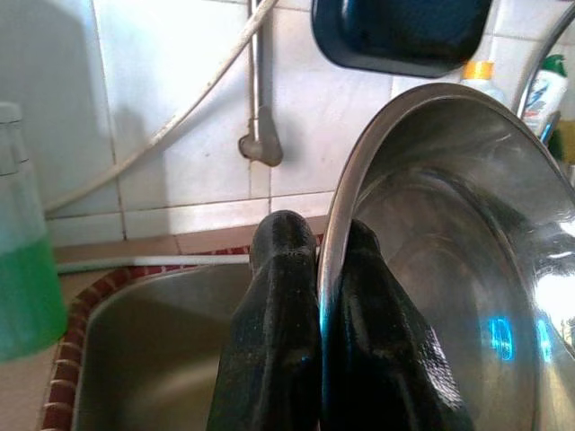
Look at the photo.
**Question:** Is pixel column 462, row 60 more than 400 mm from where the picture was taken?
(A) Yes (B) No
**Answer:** (A)

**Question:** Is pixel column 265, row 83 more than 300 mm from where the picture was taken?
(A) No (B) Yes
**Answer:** (B)

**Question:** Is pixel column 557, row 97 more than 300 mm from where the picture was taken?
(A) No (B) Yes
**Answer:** (B)

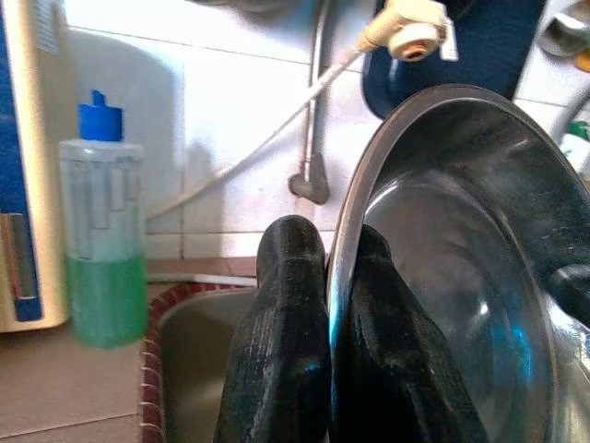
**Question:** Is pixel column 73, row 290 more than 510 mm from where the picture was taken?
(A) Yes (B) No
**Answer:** (B)

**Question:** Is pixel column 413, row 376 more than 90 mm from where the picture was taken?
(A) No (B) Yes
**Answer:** (A)

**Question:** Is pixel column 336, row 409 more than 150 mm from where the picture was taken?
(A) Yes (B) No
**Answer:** (B)

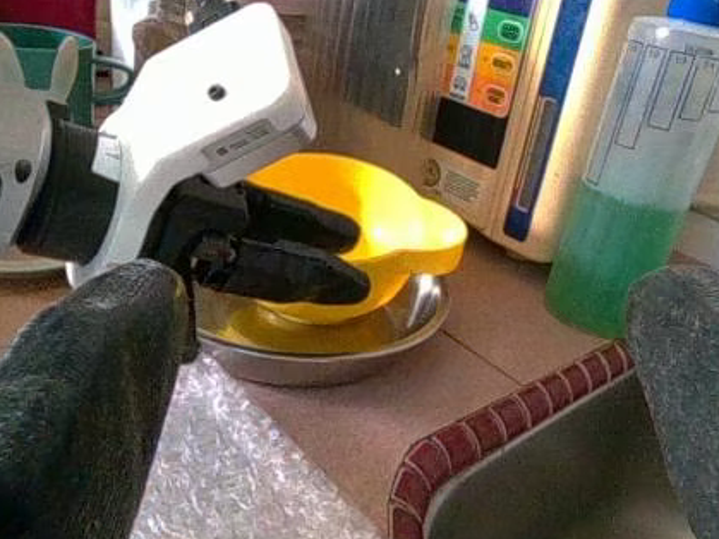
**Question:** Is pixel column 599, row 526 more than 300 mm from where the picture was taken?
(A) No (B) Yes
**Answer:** (B)

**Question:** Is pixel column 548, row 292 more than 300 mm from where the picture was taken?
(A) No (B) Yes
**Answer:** (B)

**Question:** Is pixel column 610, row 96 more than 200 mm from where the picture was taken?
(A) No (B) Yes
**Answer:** (B)

